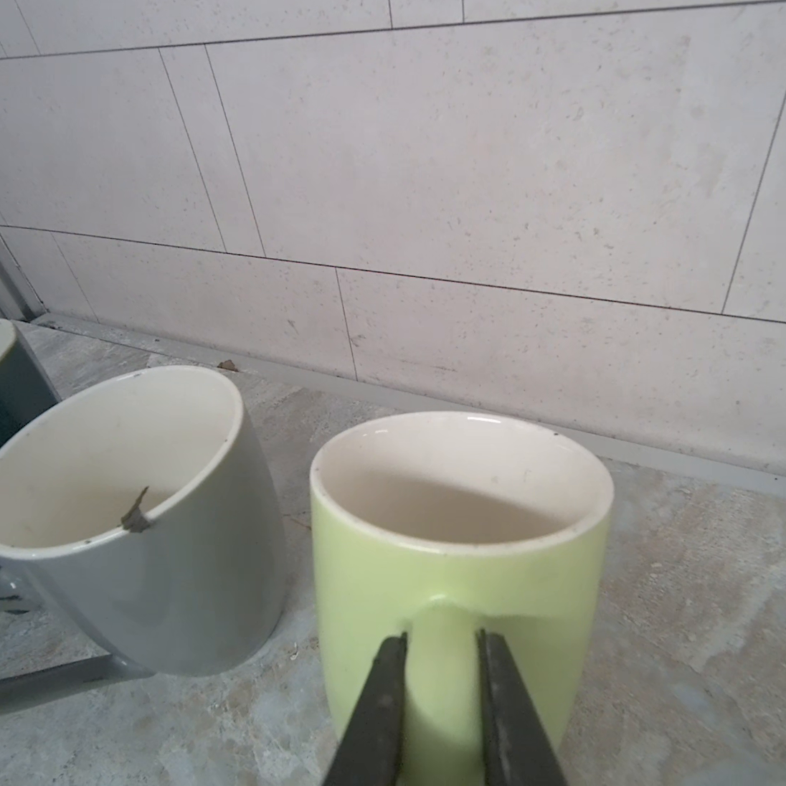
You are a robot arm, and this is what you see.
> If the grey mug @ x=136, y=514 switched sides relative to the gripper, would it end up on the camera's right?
Yes.
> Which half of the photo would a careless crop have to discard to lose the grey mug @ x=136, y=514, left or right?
Left.
